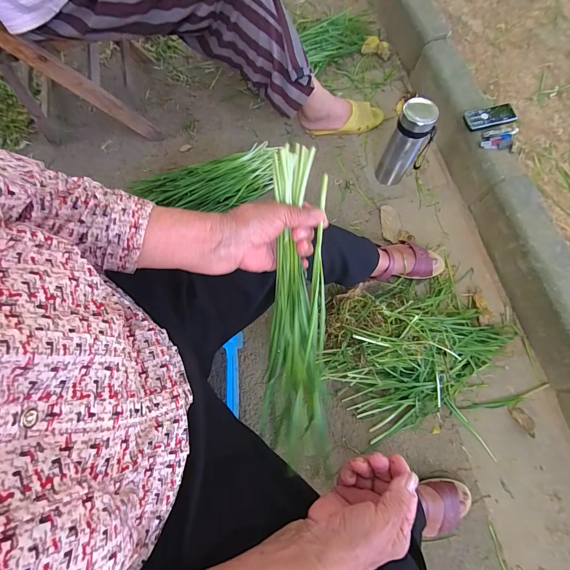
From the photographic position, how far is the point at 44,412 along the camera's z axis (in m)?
0.193

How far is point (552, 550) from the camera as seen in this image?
679 millimetres

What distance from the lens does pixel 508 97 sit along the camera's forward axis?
978 millimetres

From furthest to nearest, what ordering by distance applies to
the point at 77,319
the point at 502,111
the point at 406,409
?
the point at 502,111 → the point at 406,409 → the point at 77,319

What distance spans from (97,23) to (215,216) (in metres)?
0.635

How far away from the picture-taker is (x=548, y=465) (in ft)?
2.346

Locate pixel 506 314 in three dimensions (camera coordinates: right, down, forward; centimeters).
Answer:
(58.6, 7.8, 84.1)

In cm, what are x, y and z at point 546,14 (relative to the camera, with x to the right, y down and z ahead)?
(89.9, -93.0, 109.1)

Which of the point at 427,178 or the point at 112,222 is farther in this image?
the point at 427,178

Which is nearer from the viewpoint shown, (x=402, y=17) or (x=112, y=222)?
(x=112, y=222)

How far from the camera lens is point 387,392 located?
75.3 centimetres

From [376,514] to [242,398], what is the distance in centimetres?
51.8

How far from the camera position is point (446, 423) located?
0.746 meters

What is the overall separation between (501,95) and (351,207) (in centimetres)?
58.8

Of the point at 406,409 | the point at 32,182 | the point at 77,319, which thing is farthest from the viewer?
the point at 406,409

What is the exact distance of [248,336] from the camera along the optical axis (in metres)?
0.816

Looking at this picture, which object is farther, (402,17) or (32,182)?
(402,17)

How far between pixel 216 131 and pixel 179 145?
128 millimetres

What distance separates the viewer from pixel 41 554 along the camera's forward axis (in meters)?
0.158

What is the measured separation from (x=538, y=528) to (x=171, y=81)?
5.211 feet

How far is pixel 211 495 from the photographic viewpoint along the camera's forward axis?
334 millimetres

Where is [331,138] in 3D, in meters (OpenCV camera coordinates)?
(0.147, -0.465, 1.006)

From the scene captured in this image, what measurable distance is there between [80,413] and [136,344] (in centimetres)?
9.6
